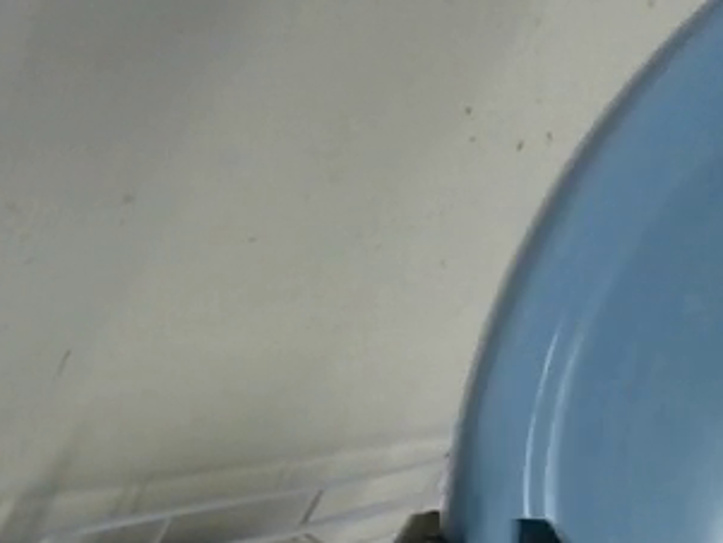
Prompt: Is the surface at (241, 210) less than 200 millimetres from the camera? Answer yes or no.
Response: no

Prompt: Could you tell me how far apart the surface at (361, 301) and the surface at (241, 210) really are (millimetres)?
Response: roughly 110 millimetres

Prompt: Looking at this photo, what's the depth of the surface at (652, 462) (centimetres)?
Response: roughly 15.5 centimetres

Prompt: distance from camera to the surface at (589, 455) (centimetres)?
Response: roughly 14.6 centimetres

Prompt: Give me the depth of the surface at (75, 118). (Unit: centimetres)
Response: roughly 27.9 centimetres

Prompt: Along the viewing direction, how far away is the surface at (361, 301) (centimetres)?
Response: roughly 44.6 centimetres

